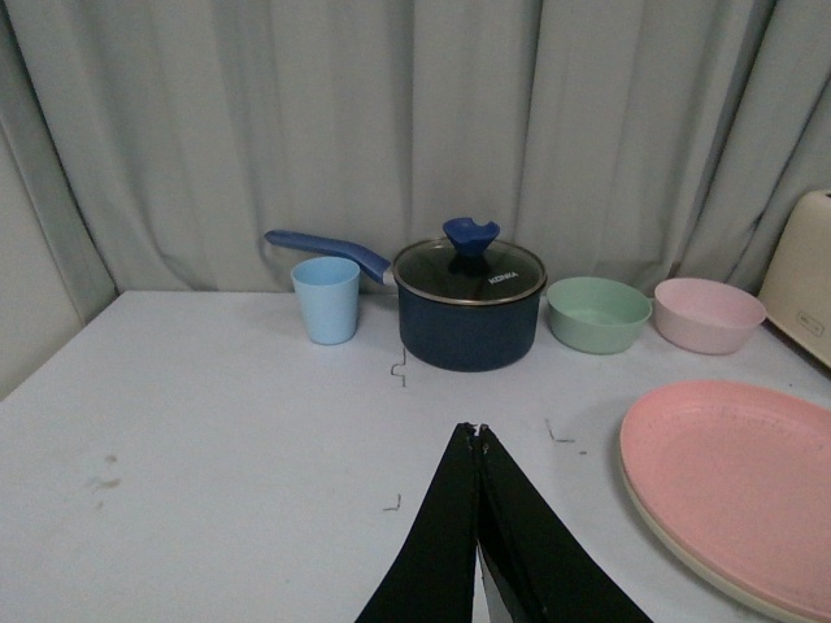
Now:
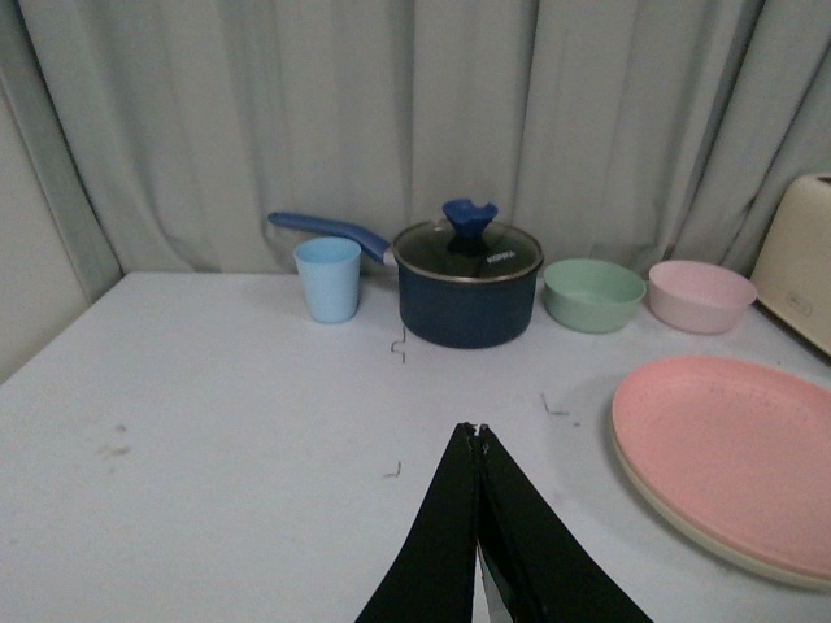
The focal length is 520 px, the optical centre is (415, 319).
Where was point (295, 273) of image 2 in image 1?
[292, 292]
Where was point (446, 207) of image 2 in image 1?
[446, 226]
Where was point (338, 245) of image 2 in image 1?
[336, 266]
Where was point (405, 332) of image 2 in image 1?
[406, 355]
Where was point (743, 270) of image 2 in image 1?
[751, 288]
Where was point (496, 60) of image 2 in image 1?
[497, 76]
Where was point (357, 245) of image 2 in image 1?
[356, 265]
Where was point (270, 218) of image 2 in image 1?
[267, 237]
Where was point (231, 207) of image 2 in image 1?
[228, 225]
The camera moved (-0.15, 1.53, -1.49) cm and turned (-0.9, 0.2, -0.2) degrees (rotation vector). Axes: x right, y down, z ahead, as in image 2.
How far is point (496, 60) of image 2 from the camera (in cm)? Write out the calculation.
Match in image 1: (497, 76)
Lens distortion: small
With the camera's turn undone = (497, 76) rotated by (0.9, -0.2, 0.2) degrees = (497, 66)
Shift in y = 66 - 60 = 6 px, too small to triangulate
Depth by eye ~ 53.9 cm
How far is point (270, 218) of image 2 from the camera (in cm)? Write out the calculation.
Match in image 1: (267, 237)
Lens distortion: small
With the camera's turn undone = (267, 237) rotated by (0.9, -0.2, 0.2) degrees = (265, 228)
Shift in y = 228 - 218 = 10 px
Pixels from centre = 228 - 319 = -91 px
Depth = (focal length * move down - pixels from centre * move ahead) / shift = (520 * 1.53 - (-91) * (-1.49)) / 10 = (795.6 - 135.59) / 10 = 660.01 / 10 = 66.0 cm
